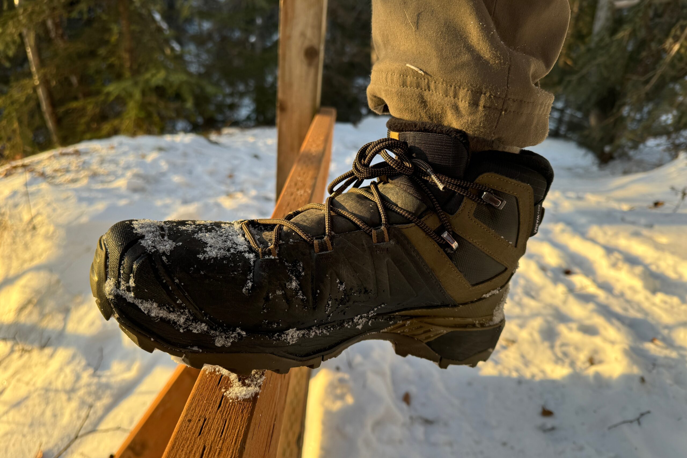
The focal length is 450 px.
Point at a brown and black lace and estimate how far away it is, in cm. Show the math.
Location: (373, 194)
Edge pixels: (242, 227), (489, 188)
Size in the image = sqrt((489 - 242)^2 + (227 - 188)^2) = 250 px
Physical size: about 17.2 cm
Depth = focal length * physical size / size in the image = 450 * 17.2 / 250 = 31.0 cm
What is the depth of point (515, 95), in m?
0.290
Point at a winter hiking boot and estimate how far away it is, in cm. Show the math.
Location: (338, 262)
Edge pixels: (104, 314), (541, 218)
Size in the image = sqrt((541 - 104)^2 + (314 - 218)^2) = 447 px
Physical size: about 29.8 cm
Depth = focal length * physical size / size in the image = 450 * 29.8 / 447 = 30.0 cm
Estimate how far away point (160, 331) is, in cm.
25.6
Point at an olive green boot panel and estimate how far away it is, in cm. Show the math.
Location: (477, 242)
Edge pixels: (439, 279), (531, 190)
Size in the image = sqrt((531 - 439)^2 + (279 - 190)^2) = 128 px
Physical size: about 9.0 cm
Depth = focal length * physical size / size in the image = 450 * 9.0 / 128 = 31.6 cm
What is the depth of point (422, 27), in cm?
29.6
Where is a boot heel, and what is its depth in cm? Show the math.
Location: (446, 343)
Edge pixels: (385, 336), (495, 344)
Size in the image = sqrt((495 - 385)^2 + (344 - 336)^2) = 110 px
Physical size: about 8.7 cm
Depth = focal length * physical size / size in the image = 450 * 8.7 / 110 = 35.6 cm
